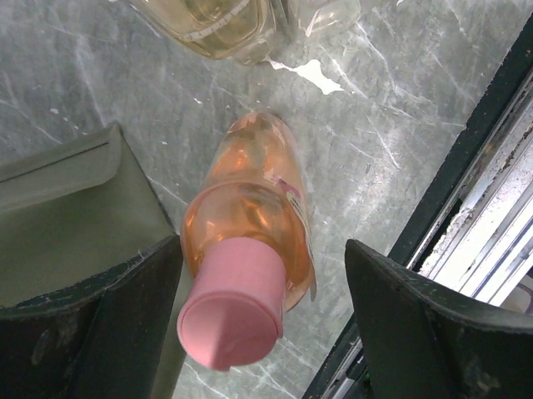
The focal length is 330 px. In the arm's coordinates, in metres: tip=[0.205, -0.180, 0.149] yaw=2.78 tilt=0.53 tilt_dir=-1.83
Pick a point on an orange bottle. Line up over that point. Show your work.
Orange bottle: pixel (250, 224)
Where the gripper would land: (268, 242)
Offset right in the image ≈ -0.005 m
Offset up in the image ≈ 0.019 m
Image right, in the arm's axes = (cos(yaw), sin(yaw)) = (cos(2.78), sin(2.78)) = (-0.935, 0.354)
Image up, in the arm's axes = (-sin(yaw), cos(yaw)) = (-0.354, -0.935)
Move = offset right * image right + offset up * image up = -0.005 * (-0.935, 0.354) + 0.019 * (-0.354, -0.935) = (-0.002, -0.020) m
Target = tip + move = (0.205, -0.180) + (-0.002, -0.020) = (0.203, -0.200) m
Length of the move = sqrt((-0.002)^2 + (-0.020)^2) = 0.02010 m
Lined up before the move (within 0.02 m)? 0.02010 >= 0.02, so no
